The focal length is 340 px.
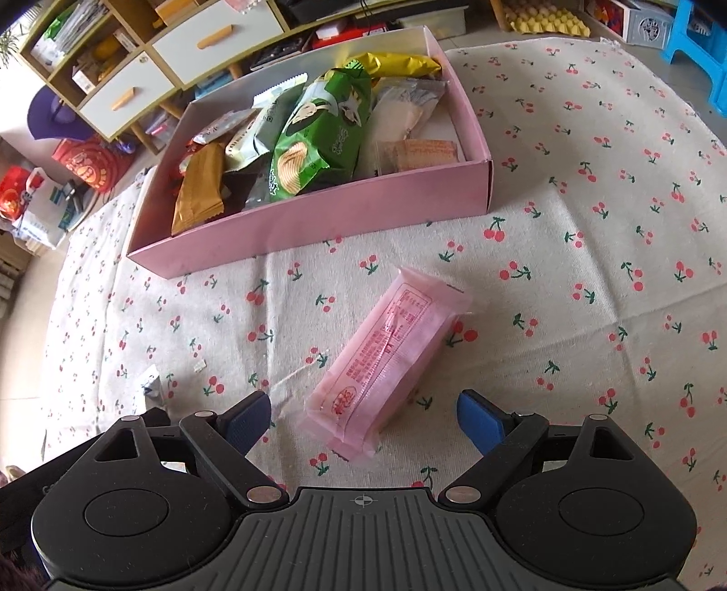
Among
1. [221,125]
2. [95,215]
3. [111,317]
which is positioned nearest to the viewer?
[221,125]

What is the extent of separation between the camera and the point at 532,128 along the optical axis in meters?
0.198

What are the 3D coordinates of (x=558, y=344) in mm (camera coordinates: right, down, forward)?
(96, 15, 149)

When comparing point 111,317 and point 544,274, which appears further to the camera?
point 111,317

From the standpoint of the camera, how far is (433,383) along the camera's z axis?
6.38 inches

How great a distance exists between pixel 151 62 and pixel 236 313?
1039 millimetres

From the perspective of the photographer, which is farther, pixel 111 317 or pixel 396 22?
pixel 396 22

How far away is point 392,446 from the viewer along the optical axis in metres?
0.157

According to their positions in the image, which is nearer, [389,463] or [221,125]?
[389,463]

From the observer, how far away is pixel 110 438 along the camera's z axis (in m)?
0.066

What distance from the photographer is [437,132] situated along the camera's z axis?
216 mm

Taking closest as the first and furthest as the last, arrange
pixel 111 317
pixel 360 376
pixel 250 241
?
pixel 360 376 < pixel 250 241 < pixel 111 317

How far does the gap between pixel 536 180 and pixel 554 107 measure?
3.47 inches

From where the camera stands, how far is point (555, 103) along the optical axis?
0.201 m

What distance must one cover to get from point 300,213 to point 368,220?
39 millimetres

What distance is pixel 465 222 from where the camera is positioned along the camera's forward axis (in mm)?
188

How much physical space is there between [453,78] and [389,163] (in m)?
0.079

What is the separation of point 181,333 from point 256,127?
0.152 metres

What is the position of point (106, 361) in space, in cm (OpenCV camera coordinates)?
(-23.8, 4.4, 24.4)

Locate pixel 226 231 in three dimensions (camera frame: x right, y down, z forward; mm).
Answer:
(-84, -50, 190)

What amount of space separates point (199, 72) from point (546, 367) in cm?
113.5

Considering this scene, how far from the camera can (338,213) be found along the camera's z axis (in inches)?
7.23

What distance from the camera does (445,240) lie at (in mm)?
187
